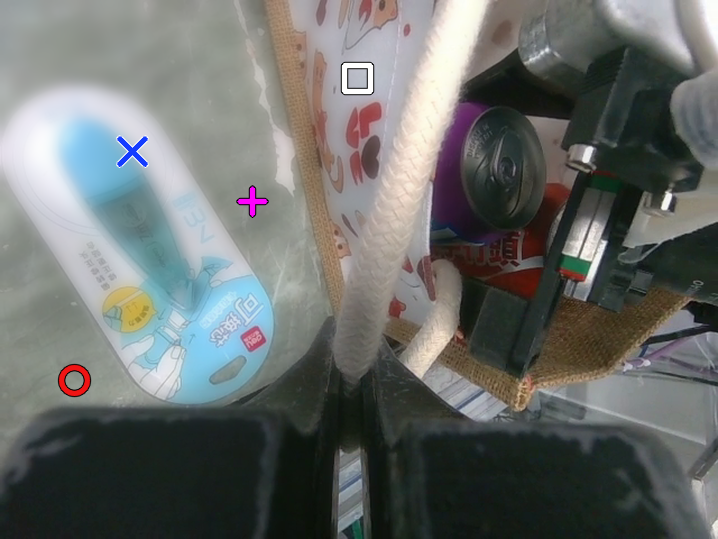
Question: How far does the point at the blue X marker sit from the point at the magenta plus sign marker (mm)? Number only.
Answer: 65

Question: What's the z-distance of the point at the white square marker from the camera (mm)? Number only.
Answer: 161

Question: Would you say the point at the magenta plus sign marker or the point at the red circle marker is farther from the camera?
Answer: point at the magenta plus sign marker

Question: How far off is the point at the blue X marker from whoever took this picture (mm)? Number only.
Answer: 210

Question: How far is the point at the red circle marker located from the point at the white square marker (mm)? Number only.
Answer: 186

